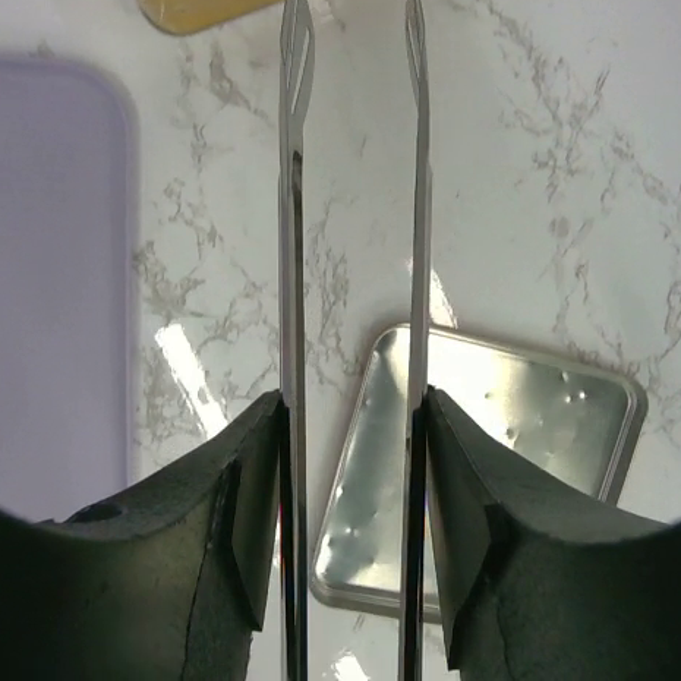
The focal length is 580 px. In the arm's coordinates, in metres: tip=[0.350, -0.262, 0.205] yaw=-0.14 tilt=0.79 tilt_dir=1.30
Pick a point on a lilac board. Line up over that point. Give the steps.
Lilac board: pixel (6, 161)
Where the gripper would land: (314, 332)
Offset right in the picture ≈ -0.162 m
Offset up in the picture ≈ 0.094 m
Picture right, in the arm's axes = (cos(yaw), sin(yaw)) = (cos(-0.14), sin(-0.14)) = (0.990, -0.140)
Picture up, in the arm's axes = (-sin(yaw), cos(yaw)) = (0.140, 0.990)
Move = offset right · picture right + offset up · picture up = -0.162 · (0.990, -0.140) + 0.094 · (0.140, 0.990) = (-0.147, 0.116) m
Goal = tip + move = (0.350, -0.262) + (-0.147, 0.116) = (0.203, -0.146) m
Length of the move = √((-0.147)² + 0.116²) = 0.187 m
Lined up already (within 0.02 m)? 0.187 ≥ 0.02, so no
